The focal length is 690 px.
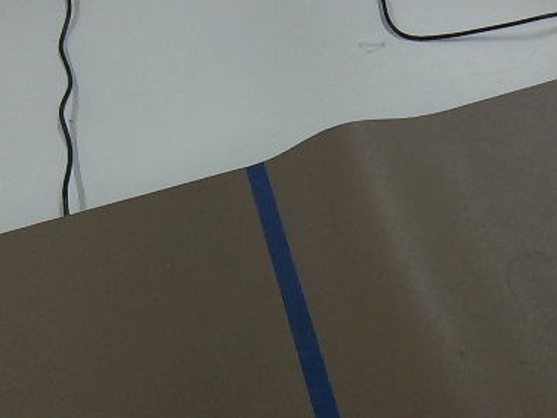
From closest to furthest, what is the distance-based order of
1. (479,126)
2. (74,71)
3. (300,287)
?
1. (300,287)
2. (479,126)
3. (74,71)

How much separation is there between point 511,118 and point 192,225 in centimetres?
17.4

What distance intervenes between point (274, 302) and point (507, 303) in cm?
10.5

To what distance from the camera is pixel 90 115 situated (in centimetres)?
55.8

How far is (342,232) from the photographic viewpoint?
33.3cm

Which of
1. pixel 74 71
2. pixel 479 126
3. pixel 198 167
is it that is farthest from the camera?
pixel 74 71

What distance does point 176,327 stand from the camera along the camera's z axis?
0.32 metres

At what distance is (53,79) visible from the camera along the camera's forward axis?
1.931 ft

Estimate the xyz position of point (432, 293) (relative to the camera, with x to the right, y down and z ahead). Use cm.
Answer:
(6.9, 3.8, 30.7)

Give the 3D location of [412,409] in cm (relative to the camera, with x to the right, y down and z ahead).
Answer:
(5.5, 8.3, 27.7)

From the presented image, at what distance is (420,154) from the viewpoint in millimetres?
353

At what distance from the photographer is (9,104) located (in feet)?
1.90

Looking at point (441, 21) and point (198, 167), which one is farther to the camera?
point (441, 21)

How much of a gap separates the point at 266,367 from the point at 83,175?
0.28 meters

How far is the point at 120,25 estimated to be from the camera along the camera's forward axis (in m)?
0.62

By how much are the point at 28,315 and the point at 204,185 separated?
10.7 centimetres

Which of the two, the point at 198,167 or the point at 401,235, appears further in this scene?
the point at 198,167

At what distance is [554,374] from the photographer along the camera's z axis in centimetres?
27.7

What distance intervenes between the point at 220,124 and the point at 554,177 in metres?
0.27

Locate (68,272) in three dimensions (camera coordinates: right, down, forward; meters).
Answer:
(-0.104, 0.032, 0.343)

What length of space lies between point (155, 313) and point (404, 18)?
35.9 centimetres

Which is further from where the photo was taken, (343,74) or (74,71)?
(74,71)

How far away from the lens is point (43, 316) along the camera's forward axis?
330 millimetres
